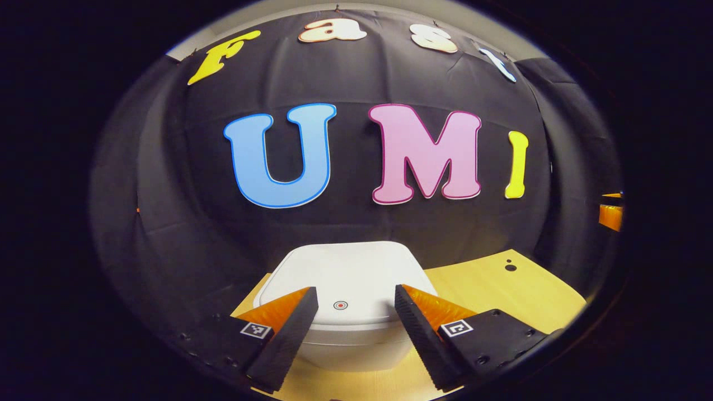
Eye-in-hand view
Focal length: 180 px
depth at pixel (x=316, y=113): 40 cm
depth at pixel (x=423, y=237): 55 cm
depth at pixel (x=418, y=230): 54 cm
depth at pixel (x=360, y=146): 44 cm
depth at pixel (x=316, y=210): 50 cm
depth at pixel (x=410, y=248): 57 cm
